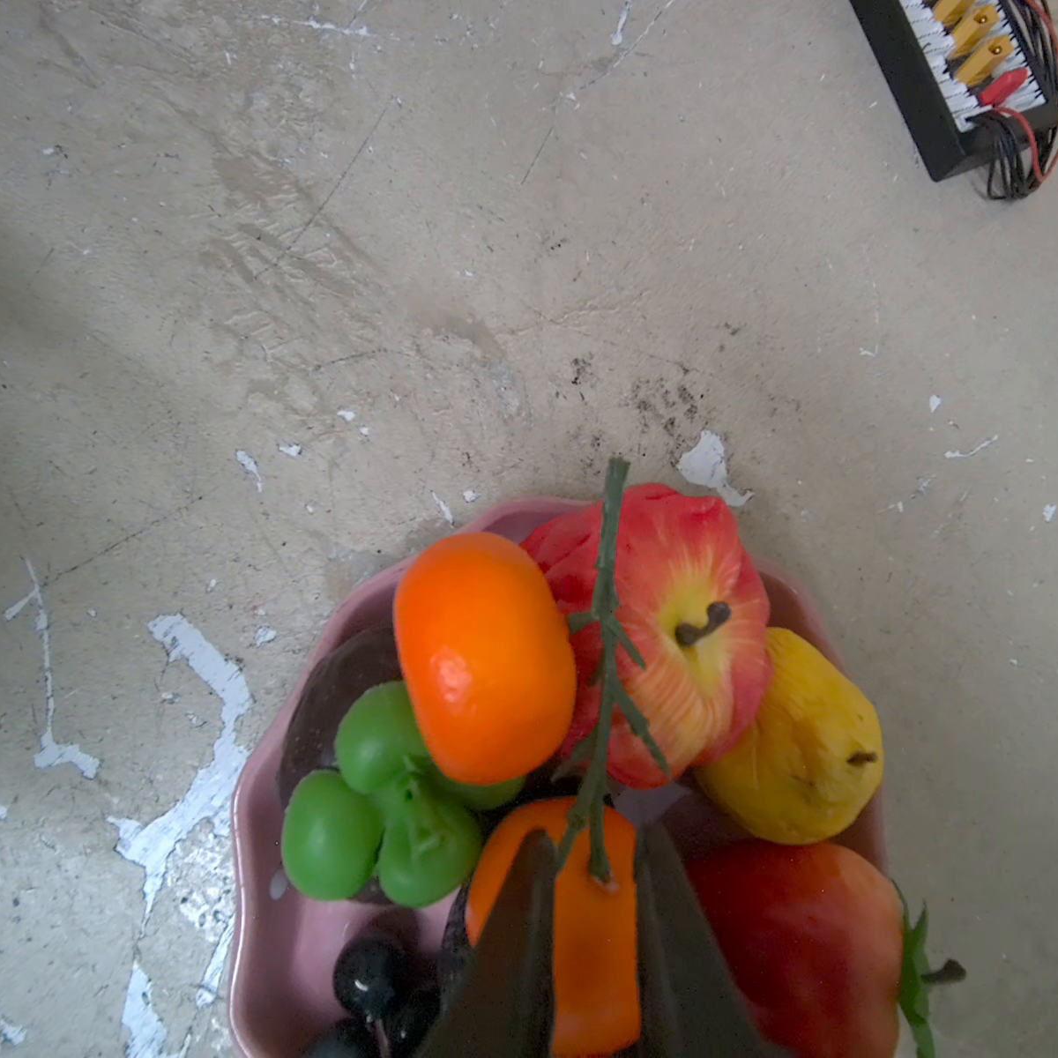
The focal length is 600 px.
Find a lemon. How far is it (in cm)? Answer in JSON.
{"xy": [799, 741], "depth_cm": 15.3}
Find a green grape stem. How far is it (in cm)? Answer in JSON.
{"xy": [613, 639], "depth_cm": 12.2}
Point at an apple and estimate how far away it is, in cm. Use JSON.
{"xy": [696, 642], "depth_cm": 13.3}
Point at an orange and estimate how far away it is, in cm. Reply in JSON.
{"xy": [592, 943], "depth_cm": 10.5}
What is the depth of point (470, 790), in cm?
12.3
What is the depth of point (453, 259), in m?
0.209
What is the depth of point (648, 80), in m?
0.239
